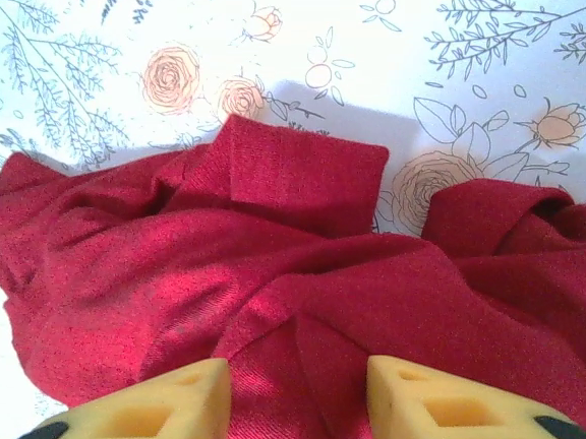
The estimated depth of the surface at (486,110) from the camera is 168 mm.
The surface at (486,110) lies at a distance from the surface at (147,327) of about 164 mm.
The camera sees the surface at (147,327) at a depth of 148 mm.
From the viewpoint of this photo, the surface at (67,326) is 165 mm away.
Seen from the camera, the surface at (71,103) lies at a depth of 228 mm.
From the viewpoint of this photo, the surface at (403,38) is 176 mm away.
Along the camera's viewing axis, the surface at (19,231) is 207 mm out.
The distance between the lens and the surface at (571,199) is 148 mm.
